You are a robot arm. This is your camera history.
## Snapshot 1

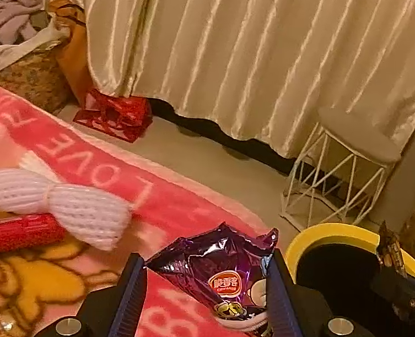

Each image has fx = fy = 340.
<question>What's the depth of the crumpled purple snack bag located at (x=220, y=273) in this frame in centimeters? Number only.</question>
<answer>12.0</answer>
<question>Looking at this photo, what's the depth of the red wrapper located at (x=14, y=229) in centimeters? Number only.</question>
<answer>25.2</answer>
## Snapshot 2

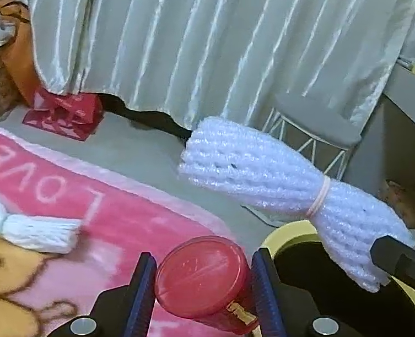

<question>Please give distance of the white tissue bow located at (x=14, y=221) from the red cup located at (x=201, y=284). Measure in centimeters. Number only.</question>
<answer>23.8</answer>
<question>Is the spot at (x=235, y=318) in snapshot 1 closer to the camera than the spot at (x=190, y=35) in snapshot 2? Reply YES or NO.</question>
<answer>YES</answer>
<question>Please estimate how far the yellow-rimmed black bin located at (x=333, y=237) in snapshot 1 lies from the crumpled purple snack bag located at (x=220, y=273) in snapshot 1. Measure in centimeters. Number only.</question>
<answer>33.7</answer>
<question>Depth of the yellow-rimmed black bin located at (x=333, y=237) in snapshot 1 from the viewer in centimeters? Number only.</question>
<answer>41.3</answer>
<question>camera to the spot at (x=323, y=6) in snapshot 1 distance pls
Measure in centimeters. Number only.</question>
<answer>119.3</answer>
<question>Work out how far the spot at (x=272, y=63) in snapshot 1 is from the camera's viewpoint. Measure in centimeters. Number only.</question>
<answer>136.2</answer>
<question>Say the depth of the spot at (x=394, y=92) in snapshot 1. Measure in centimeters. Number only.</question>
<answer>123.5</answer>
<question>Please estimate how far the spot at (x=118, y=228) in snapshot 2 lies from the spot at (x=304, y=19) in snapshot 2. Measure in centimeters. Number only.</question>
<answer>121.9</answer>
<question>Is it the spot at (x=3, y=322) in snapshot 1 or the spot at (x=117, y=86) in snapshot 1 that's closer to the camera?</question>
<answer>spot at (x=3, y=322) in snapshot 1</answer>
